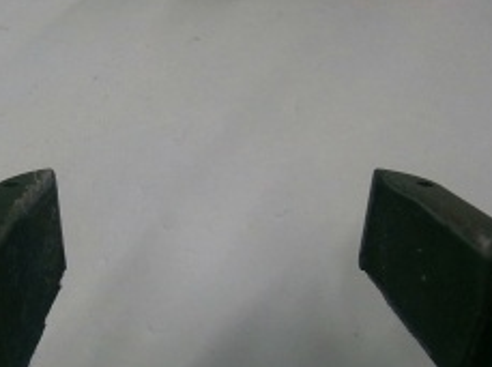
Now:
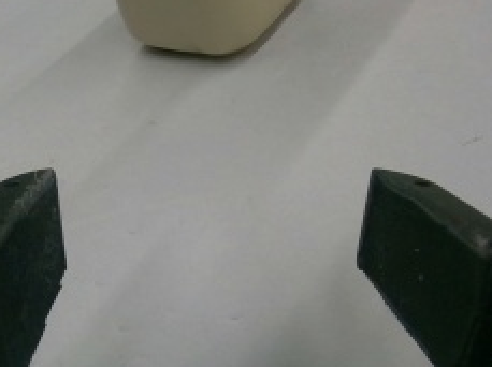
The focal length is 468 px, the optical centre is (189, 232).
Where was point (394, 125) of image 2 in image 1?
[445, 36]
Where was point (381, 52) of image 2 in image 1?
out of view
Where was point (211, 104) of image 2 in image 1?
[254, 22]
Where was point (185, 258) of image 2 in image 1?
[226, 165]
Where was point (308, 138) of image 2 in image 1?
[353, 51]
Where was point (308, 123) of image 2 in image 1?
[354, 37]
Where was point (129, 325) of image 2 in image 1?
[171, 224]
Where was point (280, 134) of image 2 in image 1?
[325, 48]
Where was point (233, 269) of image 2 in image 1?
[273, 173]
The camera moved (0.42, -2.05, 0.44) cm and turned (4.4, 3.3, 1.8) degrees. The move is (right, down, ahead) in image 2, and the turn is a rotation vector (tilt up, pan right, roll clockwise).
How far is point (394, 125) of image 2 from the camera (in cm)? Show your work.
Match in image 1: (445, 36)
Lens distortion: small
Corrected for the turn = (445, 36) rotated by (-4.4, -3.3, -1.8) degrees = (399, 75)
Disparity in y = 75 - 125 = -50 px
Pixels from centre = 75 - 232 = -157 px
Depth = (focal length · move down - pixels from centre · move ahead) / disparity = (468 · (-2.05) - (-157) · 0.44) / (-50) = (-959.4 - (-69.08)) / (-50) = -890.32 / (-50) = 17.8 cm
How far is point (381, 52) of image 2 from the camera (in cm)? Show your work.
Match in image 1: out of view, so can't triangulate
Depth by eye ≈ 20.3 cm
